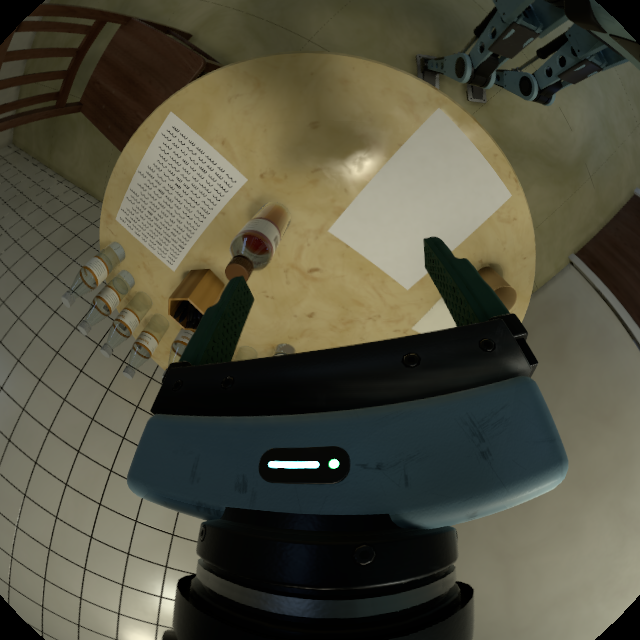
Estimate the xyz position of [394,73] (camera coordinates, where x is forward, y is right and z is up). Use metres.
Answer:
(0.239, 0.111, 0.366)

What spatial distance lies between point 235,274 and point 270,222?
0.356 feet

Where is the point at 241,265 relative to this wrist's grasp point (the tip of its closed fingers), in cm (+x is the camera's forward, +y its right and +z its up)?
(13.0, -9.8, 3.2)

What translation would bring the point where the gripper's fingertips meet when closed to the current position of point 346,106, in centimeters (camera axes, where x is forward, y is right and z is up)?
(13.9, 3.2, 29.3)

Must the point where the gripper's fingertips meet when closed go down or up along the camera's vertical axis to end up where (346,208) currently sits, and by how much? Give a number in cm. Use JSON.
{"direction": "up", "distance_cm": 16.3}

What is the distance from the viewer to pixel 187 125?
1.009ft

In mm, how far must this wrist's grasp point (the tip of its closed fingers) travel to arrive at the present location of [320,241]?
331

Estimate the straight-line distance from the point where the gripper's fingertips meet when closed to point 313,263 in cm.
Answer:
35.4

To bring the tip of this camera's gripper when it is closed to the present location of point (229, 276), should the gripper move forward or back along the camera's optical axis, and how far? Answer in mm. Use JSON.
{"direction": "forward", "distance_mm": 141}

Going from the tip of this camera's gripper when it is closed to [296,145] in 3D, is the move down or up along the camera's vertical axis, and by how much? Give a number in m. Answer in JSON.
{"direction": "up", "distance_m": 0.249}

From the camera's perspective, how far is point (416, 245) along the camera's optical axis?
441 mm

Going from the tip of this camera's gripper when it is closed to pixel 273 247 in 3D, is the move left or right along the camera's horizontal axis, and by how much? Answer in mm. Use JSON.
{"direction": "left", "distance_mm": 71}

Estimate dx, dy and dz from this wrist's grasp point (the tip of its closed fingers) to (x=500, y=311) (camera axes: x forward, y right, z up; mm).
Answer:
(-73, 58, -27)

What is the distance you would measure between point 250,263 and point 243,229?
2.40 inches

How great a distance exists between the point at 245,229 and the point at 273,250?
48 millimetres

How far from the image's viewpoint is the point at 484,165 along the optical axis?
313mm

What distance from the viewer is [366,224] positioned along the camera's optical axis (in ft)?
1.398

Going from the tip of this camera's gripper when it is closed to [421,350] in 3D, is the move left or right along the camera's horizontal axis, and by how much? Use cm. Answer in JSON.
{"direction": "right", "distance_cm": 1.8}

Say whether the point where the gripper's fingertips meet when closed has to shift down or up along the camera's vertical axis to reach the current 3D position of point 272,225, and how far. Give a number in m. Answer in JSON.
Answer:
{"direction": "up", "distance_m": 0.106}

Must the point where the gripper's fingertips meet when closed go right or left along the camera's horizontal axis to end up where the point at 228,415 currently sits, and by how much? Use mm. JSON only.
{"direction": "left", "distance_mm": 32}
